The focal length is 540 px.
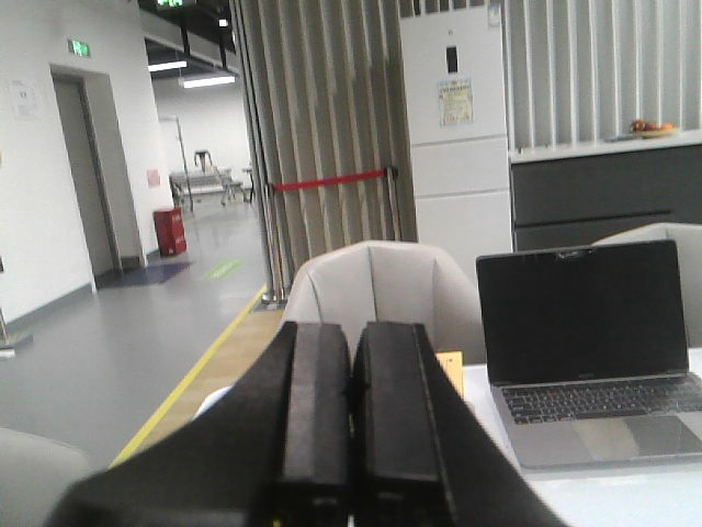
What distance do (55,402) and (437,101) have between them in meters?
2.65

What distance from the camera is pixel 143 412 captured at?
99.72 inches

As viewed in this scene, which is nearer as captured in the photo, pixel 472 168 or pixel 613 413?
pixel 613 413

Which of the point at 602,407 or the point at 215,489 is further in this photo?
the point at 602,407

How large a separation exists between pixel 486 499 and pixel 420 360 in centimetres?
3.4

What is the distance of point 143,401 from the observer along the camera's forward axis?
104.22 inches

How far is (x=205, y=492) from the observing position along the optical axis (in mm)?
62

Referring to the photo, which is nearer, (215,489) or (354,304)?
(215,489)

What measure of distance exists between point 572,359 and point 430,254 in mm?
461

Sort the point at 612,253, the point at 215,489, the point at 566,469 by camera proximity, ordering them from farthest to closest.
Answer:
the point at 612,253 → the point at 566,469 → the point at 215,489

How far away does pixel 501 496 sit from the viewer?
0.07 meters

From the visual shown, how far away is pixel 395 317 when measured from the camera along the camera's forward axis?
123.3cm

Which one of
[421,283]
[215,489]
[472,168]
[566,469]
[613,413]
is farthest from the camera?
[472,168]

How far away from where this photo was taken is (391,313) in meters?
1.23

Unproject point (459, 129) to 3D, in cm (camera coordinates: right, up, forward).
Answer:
(64.9, 66.5, 326.3)

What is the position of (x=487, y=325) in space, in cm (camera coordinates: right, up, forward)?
(21.3, -13.6, 84.5)

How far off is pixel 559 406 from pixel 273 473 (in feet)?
2.58

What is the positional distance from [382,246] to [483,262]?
1.473 ft

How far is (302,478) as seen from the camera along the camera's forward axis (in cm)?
7.1

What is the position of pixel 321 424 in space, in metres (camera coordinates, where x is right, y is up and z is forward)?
(-0.005, -0.028, 0.082)

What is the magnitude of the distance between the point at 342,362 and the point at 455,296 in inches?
43.19

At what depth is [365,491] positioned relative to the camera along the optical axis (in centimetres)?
7.0

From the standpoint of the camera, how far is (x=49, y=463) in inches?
29.53
